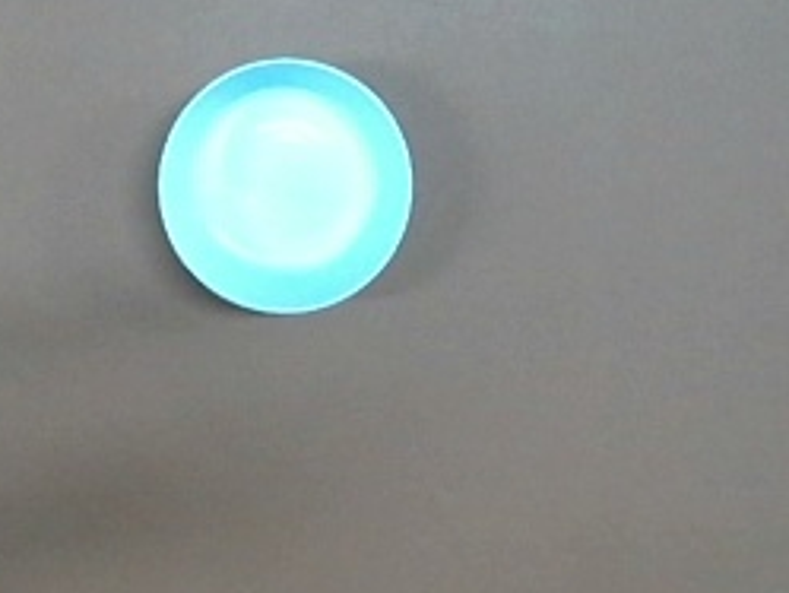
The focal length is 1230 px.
Ignore everything else; how wide is the blue bowl seen at (289, 191)? Tell me briefly.
Answer:
The width of the blue bowl seen at (289, 191) is 0.124 m.
